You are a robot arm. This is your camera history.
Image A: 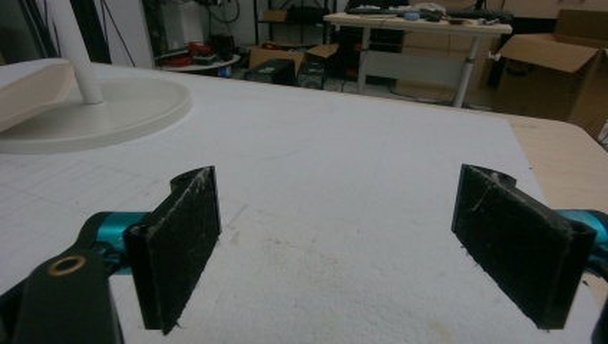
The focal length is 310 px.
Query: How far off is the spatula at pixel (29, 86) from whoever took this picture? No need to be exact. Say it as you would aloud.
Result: twenty-nine centimetres
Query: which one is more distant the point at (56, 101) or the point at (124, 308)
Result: the point at (56, 101)
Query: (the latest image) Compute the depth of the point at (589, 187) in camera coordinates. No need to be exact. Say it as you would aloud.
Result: twenty-seven centimetres
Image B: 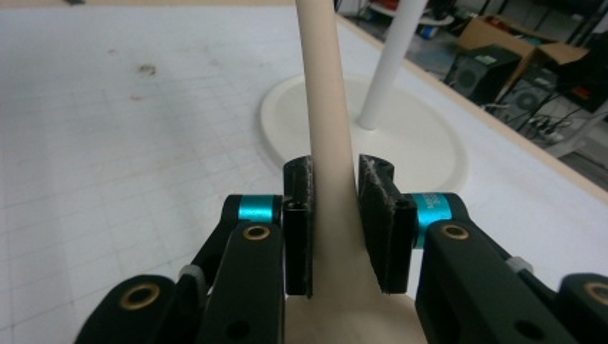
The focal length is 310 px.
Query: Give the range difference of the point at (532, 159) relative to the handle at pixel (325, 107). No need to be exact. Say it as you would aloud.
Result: twenty-three centimetres
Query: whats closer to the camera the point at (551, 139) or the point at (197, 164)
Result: the point at (197, 164)
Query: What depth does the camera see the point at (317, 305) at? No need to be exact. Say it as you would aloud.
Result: nine centimetres
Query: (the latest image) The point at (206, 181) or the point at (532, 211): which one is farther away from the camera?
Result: the point at (532, 211)
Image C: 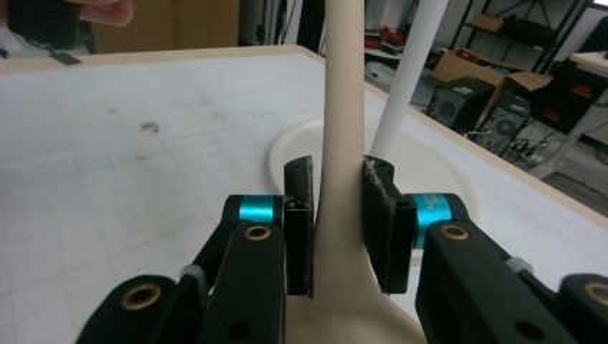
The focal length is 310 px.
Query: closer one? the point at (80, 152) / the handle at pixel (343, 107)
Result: the handle at pixel (343, 107)
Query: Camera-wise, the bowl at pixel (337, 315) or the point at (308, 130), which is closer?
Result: the bowl at pixel (337, 315)
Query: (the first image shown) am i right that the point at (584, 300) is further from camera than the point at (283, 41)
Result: no
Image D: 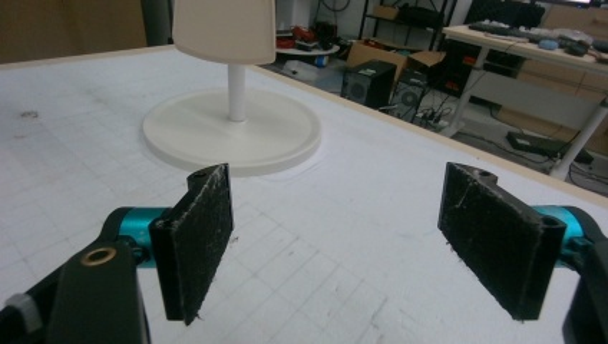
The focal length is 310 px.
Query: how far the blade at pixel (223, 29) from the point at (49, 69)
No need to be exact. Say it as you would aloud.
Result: thirty-six centimetres
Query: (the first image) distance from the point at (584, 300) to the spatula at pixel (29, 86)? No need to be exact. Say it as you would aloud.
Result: forty-four centimetres
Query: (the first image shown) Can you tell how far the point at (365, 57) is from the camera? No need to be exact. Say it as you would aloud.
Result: one hundred ninety centimetres
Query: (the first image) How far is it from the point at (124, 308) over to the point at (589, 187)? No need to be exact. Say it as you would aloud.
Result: thirty-five centimetres
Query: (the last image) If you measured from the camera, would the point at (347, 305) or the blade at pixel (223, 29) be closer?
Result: the point at (347, 305)
